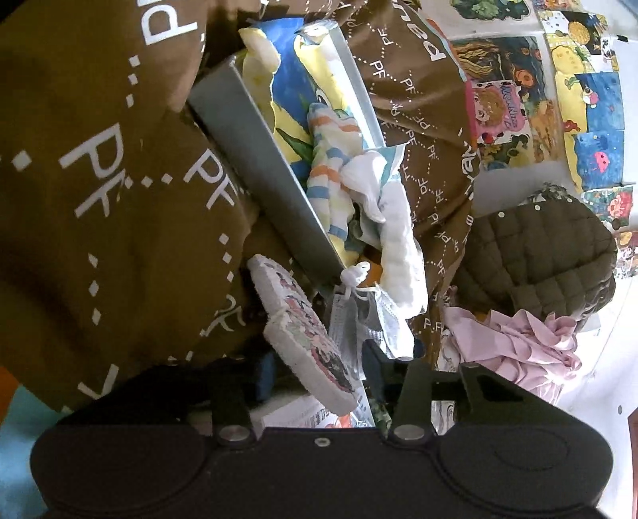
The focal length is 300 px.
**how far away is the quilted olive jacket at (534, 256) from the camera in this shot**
0.760 meters.

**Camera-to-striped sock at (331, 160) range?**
0.228 meters.

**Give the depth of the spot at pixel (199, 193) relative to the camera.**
0.122 meters.

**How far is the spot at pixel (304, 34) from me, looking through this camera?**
0.197 meters.

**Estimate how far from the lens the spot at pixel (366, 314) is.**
0.198 meters.

